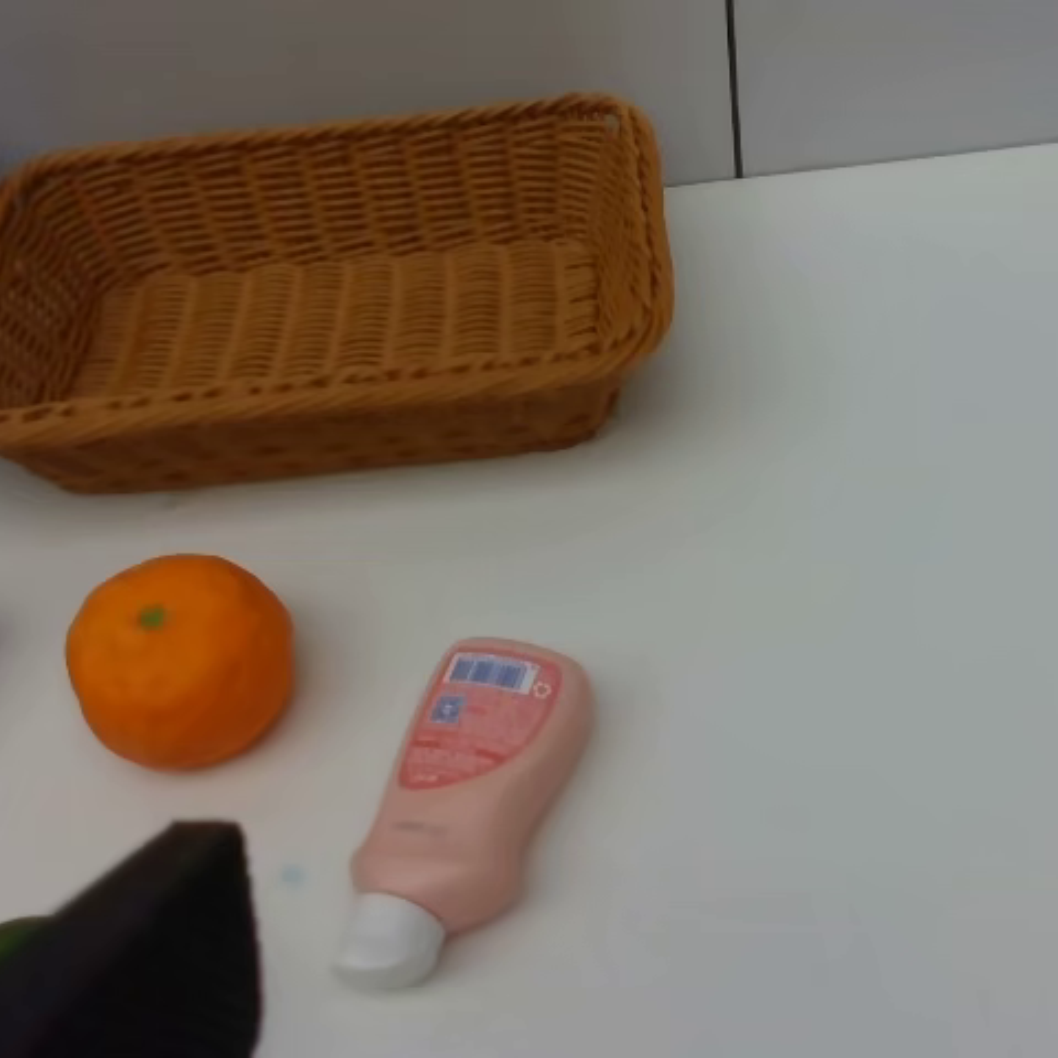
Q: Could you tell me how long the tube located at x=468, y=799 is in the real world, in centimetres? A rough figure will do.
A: Approx. 11 cm
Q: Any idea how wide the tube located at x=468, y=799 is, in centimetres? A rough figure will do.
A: Approx. 5 cm
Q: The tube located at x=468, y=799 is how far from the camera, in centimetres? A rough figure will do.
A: Approx. 38 cm
